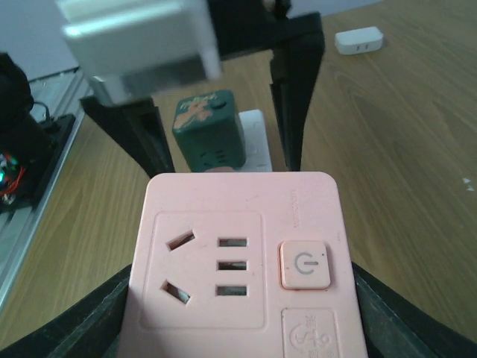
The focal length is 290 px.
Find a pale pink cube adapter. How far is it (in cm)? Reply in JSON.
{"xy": [242, 271], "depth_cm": 7.7}
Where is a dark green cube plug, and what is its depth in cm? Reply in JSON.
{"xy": [207, 130], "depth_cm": 25.3}
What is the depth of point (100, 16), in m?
0.07
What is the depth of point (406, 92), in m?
0.36
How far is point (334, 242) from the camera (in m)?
0.08
